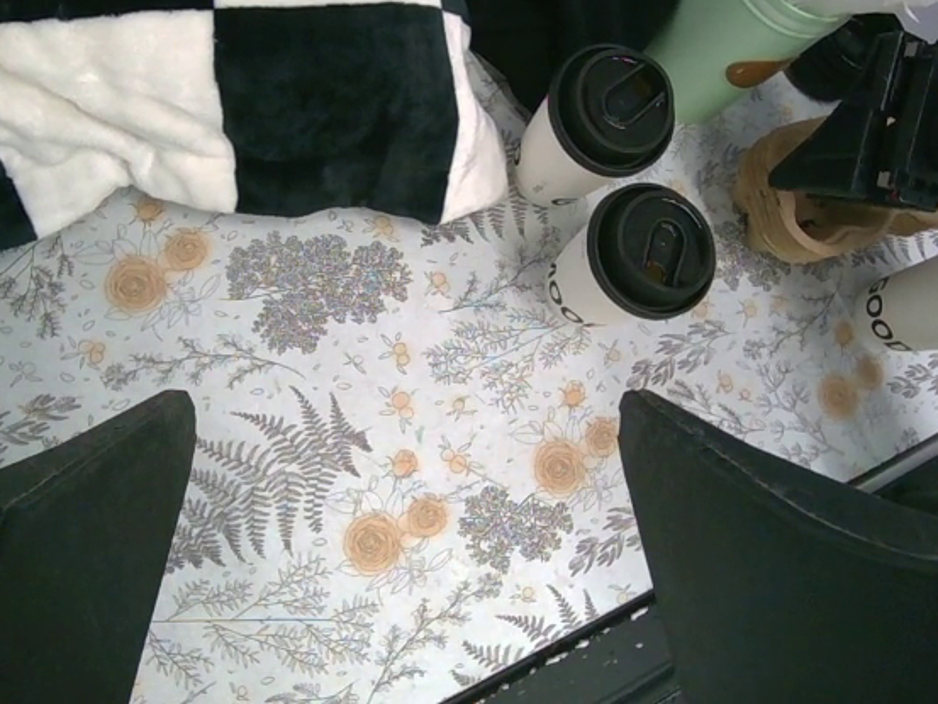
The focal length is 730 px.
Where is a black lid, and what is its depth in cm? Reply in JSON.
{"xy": [648, 233], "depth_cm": 45.7}
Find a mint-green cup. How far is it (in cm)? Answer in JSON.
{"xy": [738, 33], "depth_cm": 52.2}
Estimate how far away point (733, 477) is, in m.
0.097
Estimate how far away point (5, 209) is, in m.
0.417
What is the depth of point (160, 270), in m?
0.502
